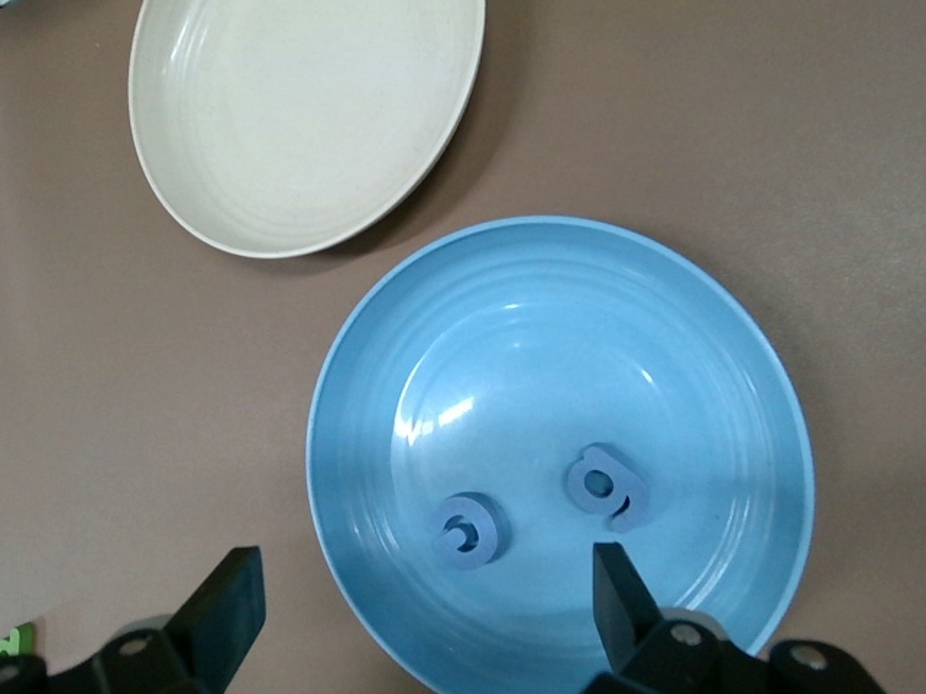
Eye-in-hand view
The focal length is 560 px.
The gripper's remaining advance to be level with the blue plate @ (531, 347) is 8 cm.
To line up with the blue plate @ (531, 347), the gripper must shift right.
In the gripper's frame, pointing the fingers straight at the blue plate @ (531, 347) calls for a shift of 4 cm to the right and 5 cm up.
